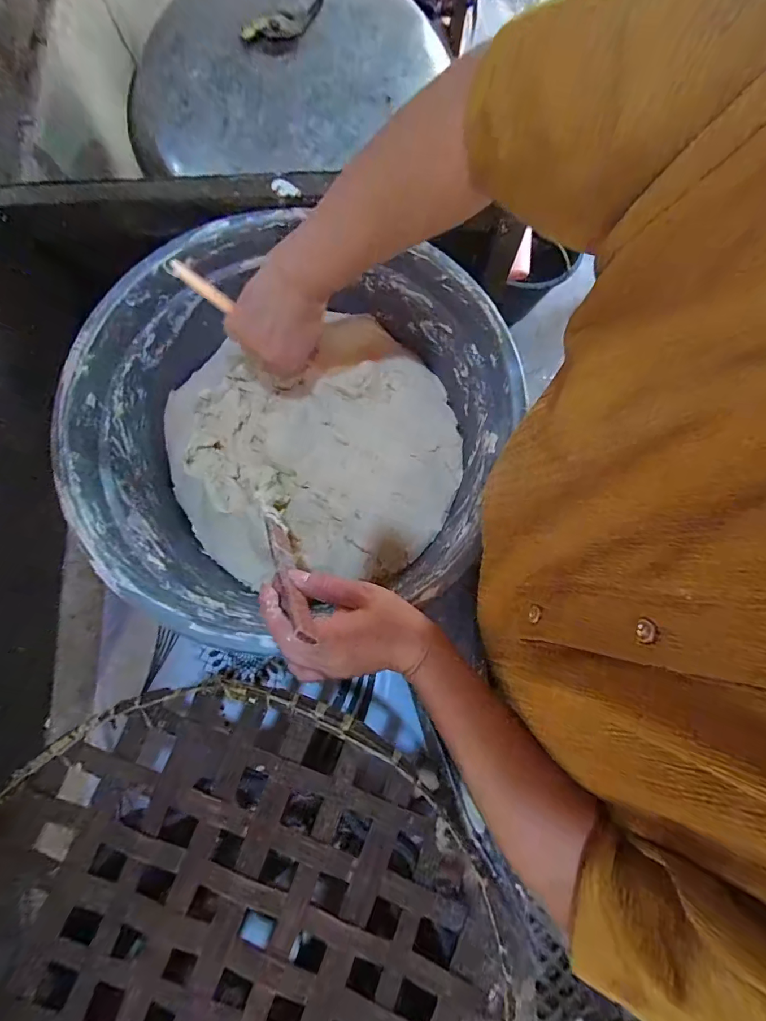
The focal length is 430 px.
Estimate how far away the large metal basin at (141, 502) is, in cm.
45.0
